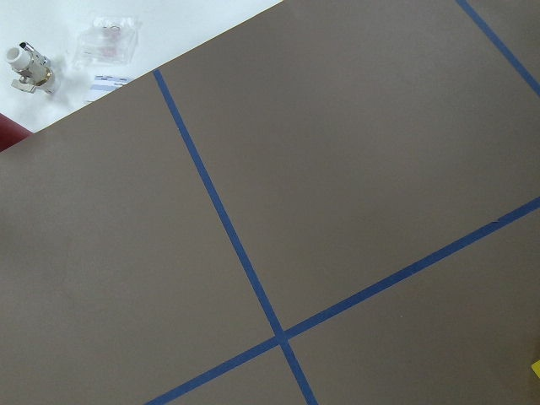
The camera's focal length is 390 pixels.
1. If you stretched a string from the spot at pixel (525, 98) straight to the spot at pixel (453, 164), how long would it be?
4.7 inches
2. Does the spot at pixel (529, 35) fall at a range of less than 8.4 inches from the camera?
No
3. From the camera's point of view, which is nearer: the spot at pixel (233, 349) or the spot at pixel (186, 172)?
The spot at pixel (233, 349)
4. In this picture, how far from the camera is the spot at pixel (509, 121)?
18.1 inches
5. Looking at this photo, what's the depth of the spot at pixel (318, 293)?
17.4 inches
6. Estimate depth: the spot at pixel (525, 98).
18.3 inches
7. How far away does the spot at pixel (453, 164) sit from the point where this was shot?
18.0 inches
